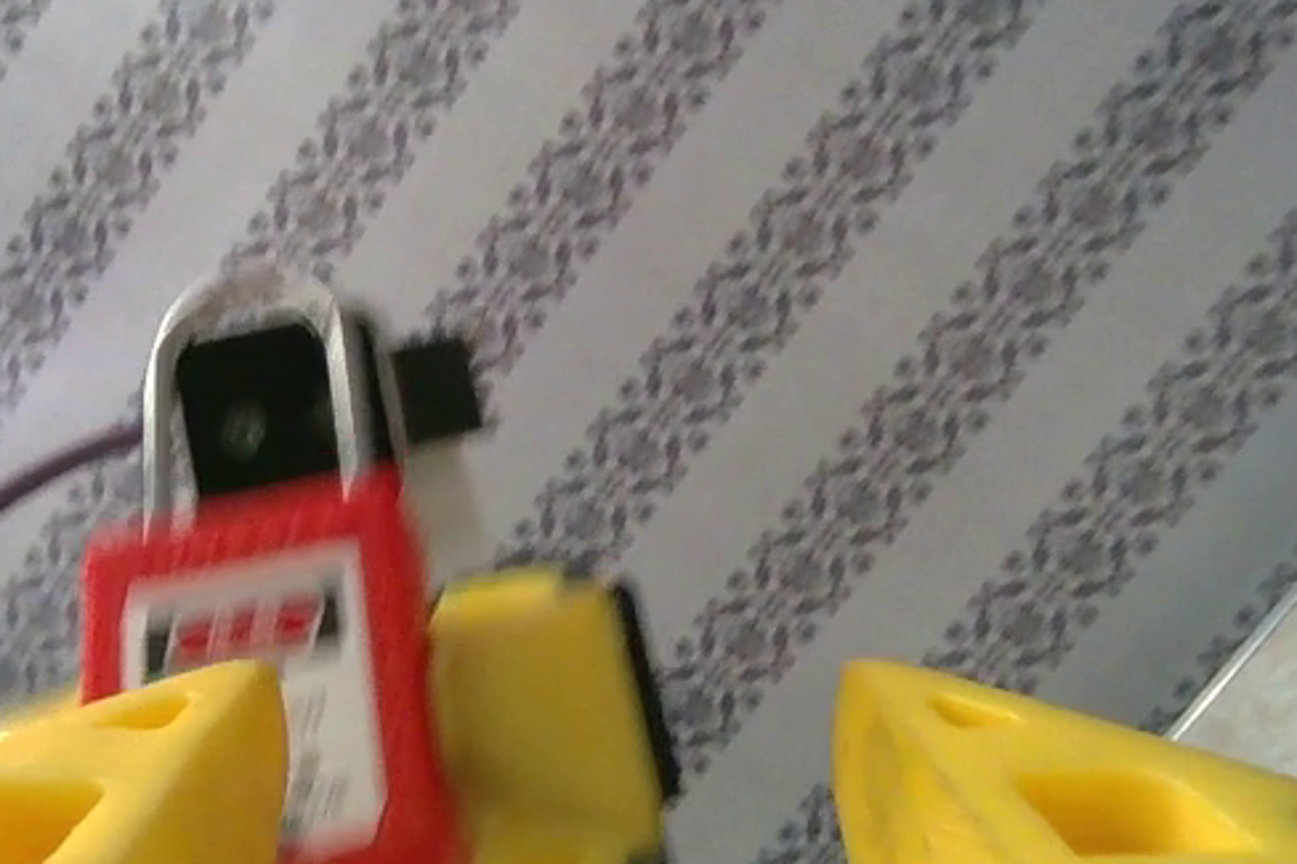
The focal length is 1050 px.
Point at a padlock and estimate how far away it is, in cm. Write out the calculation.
Pixel: (296, 578)
Edge pixels: (85, 633), (424, 584)
Apparent size = sqrt((424 - 85)**2 + (633 - 584)**2) = 343 px
True size ~ 3.9 cm
Distance = focal length * true size / apparent size = 1050 * 3.9 / 343 = 11.9 cm
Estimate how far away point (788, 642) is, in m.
0.69
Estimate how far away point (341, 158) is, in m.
0.70
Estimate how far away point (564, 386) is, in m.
0.70
